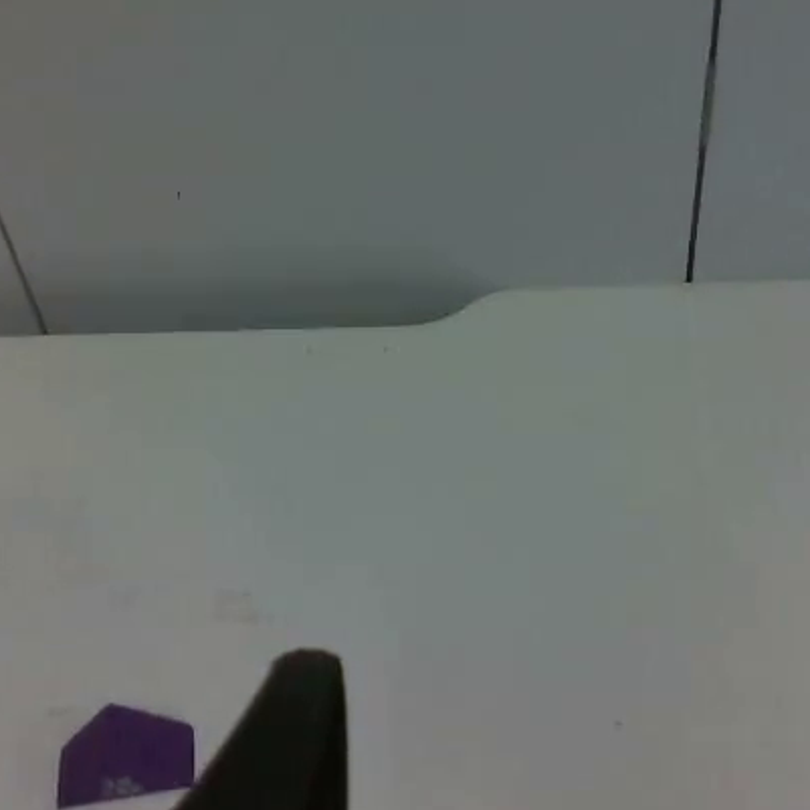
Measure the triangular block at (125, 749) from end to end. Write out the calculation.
True size: about 5.8 cm
Endpoints: (60, 761), (193, 738)
Size in the image = sqrt((193 - 60)^2 + (761 - 738)^2) = 135 px
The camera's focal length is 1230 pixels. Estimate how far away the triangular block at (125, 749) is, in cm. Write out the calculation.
Depth = focal length * true size / size in the image = 1230 * 5.8 / 135 = 52.8 cm
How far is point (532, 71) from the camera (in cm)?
63.5
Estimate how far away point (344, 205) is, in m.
0.707
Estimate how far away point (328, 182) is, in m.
0.696
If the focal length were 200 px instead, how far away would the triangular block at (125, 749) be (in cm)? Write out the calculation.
Depth = focal length * true size / size in the image = 200 * 5.8 / 135 = 8.6 cm
